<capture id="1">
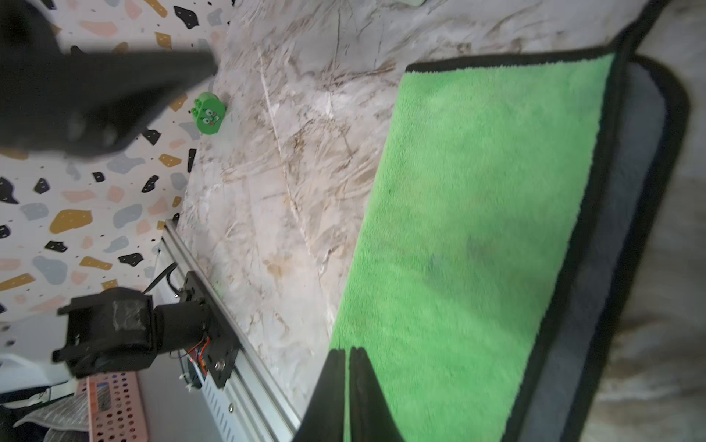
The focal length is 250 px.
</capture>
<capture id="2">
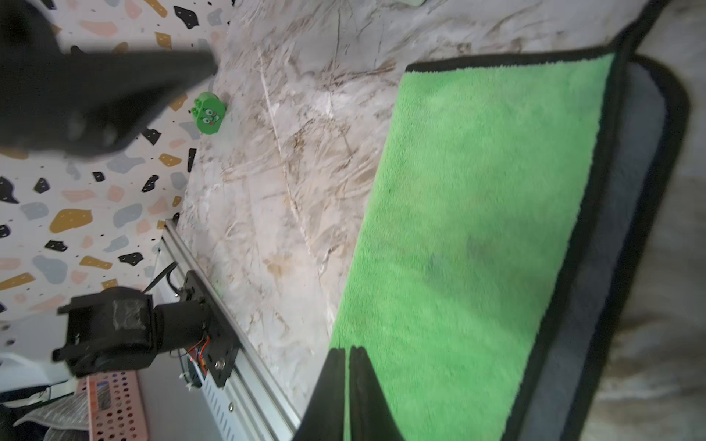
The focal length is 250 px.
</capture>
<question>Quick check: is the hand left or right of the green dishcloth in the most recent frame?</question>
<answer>left</answer>
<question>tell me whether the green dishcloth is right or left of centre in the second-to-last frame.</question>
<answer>right</answer>
